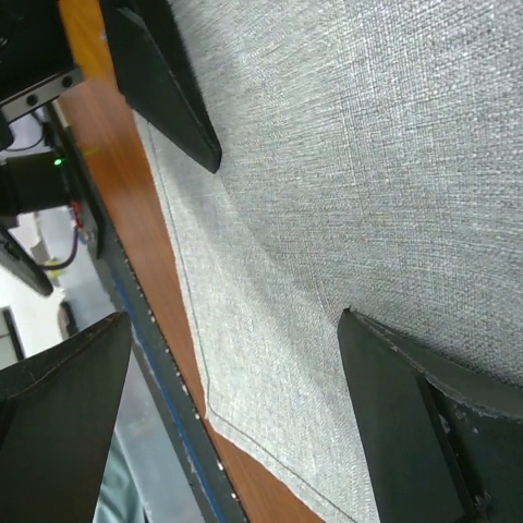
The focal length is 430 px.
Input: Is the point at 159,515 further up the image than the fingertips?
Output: no
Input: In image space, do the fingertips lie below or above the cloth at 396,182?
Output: below
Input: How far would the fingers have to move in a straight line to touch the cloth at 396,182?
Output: 0.069 m
